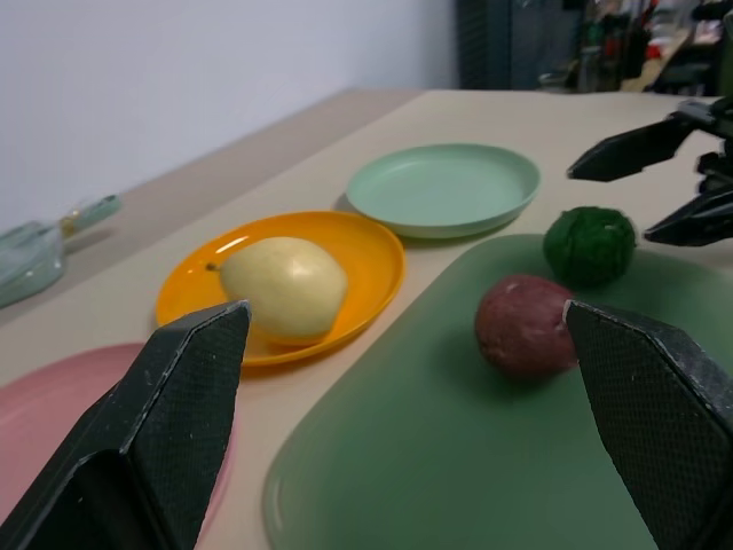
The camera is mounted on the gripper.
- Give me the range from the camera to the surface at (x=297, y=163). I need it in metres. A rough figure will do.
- Estimated at 0.62 metres.
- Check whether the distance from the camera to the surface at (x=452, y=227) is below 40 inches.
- yes
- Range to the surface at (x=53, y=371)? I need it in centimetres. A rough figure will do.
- I'd say 30 centimetres.
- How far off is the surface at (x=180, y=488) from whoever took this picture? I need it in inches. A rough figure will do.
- About 3 inches.
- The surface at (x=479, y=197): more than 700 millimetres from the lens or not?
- no
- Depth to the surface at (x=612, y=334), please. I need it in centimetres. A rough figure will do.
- Approximately 8 centimetres.
